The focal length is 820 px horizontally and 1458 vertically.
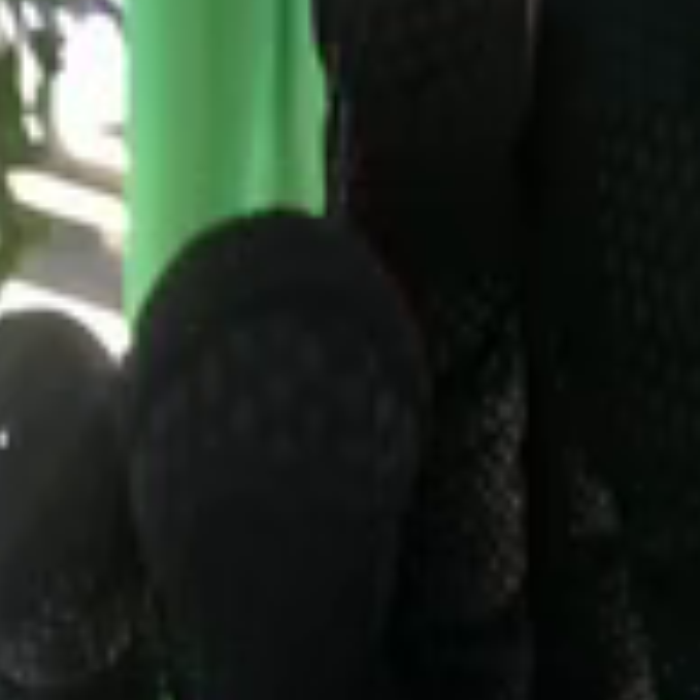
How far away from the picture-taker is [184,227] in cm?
126.0

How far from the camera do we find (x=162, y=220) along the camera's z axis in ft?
4.130

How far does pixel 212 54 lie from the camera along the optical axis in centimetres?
122.7

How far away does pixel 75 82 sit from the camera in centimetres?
288.8
